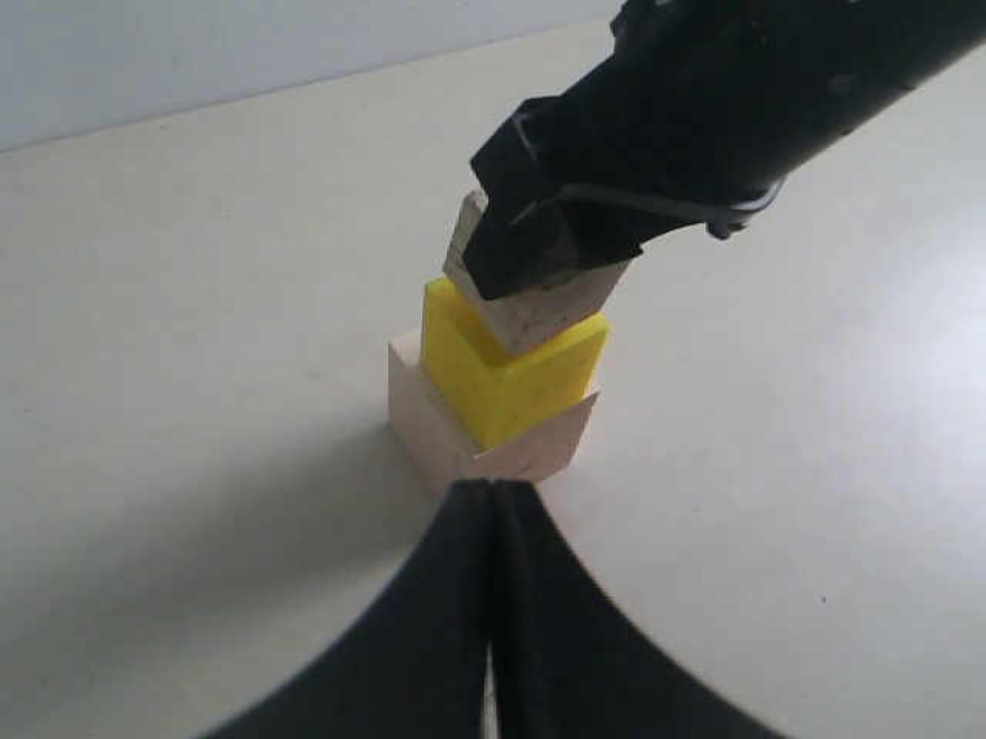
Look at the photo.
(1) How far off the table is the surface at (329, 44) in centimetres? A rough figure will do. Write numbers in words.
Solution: Three centimetres
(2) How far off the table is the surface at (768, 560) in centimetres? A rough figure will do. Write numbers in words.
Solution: Zero centimetres
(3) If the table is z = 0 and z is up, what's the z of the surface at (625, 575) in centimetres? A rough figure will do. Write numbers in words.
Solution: Zero centimetres
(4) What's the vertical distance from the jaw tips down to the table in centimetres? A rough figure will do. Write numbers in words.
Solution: Twenty-eight centimetres
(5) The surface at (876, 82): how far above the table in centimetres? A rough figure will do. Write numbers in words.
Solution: Twenty-nine centimetres
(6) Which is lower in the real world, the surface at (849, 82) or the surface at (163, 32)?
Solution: The surface at (163, 32)
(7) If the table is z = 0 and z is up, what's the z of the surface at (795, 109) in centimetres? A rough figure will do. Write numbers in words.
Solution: Twenty-eight centimetres
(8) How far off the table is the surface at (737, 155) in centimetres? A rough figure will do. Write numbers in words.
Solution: Twenty-six centimetres
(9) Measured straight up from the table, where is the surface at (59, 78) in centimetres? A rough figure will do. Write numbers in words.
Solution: Five centimetres
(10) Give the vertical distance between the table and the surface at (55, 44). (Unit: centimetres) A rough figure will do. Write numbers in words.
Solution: Seven centimetres
